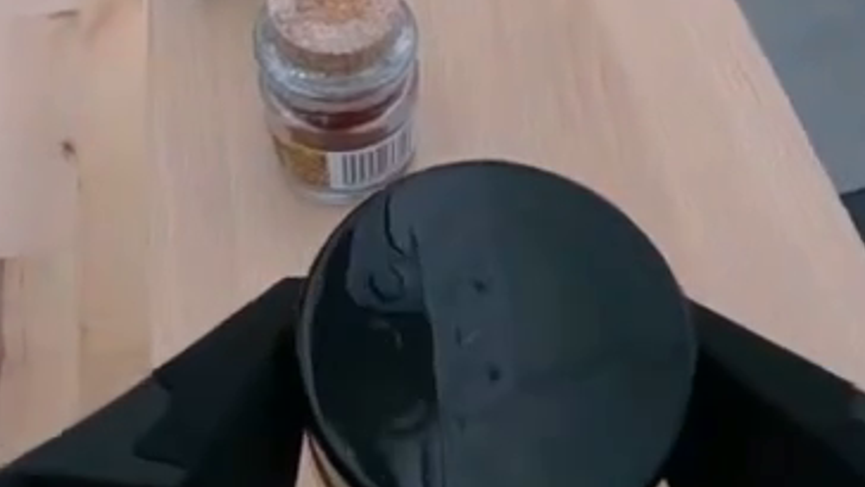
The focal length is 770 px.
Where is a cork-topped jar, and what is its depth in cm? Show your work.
Location: (338, 39)
Endpoints: (262, 80), (417, 80)
Size in pixels = 417 - 262 = 155 px
Actual size ≈ 3.7 cm
Distance from the camera = focal length * actual size / size in pixels = 770 * 3.7 / 155 = 18.4 cm
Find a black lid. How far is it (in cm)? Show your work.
Location: (495, 336)
Endpoints: (300, 318), (687, 395)
Size in pixels = sqrt((687 - 300)^2 + (395 - 318)^2) = 395 px
Actual size ≈ 4.3 cm
Distance from the camera = focal length * actual size / size in pixels = 770 * 4.3 / 395 = 8.4 cm
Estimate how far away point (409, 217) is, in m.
0.094
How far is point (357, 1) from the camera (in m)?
0.179
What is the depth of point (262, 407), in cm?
7.8
